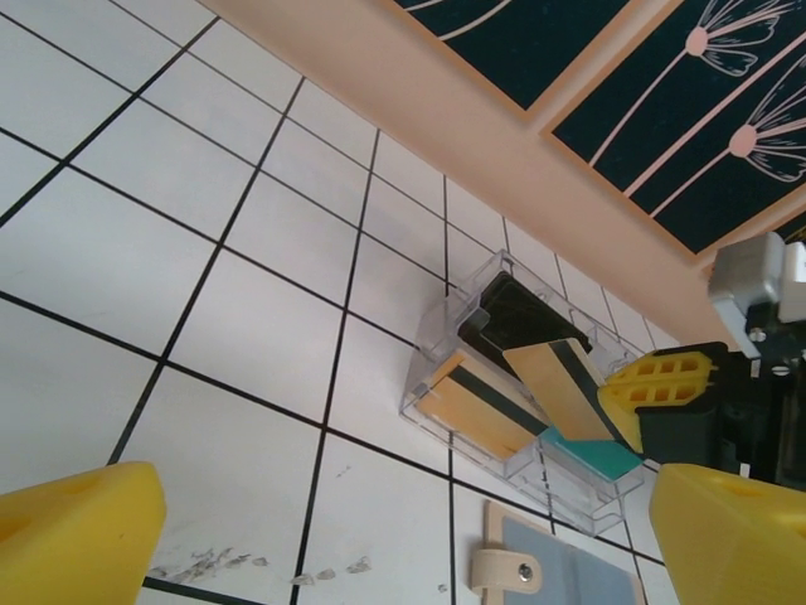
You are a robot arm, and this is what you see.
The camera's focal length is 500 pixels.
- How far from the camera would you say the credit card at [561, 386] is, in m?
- Approximately 0.309 metres.
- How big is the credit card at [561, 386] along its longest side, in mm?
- It measures roughly 72 millimetres.
